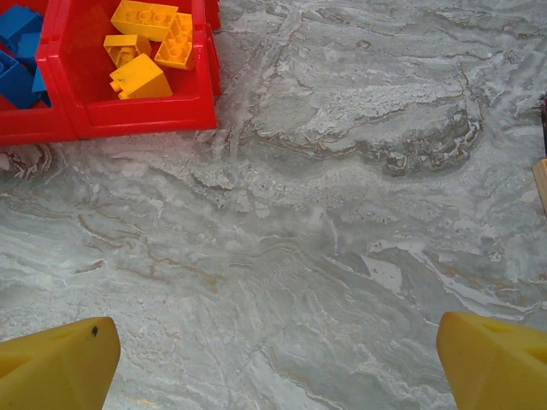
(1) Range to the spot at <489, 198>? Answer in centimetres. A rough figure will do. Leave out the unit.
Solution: 28
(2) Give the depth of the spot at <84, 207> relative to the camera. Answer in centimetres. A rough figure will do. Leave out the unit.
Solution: 29
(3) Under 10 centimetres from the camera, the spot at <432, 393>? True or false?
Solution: false
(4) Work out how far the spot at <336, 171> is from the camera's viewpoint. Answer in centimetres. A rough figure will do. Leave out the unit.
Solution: 29
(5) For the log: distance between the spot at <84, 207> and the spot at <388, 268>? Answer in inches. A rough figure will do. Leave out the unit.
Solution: 10
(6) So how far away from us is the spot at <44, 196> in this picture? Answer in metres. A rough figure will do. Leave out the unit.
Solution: 0.30
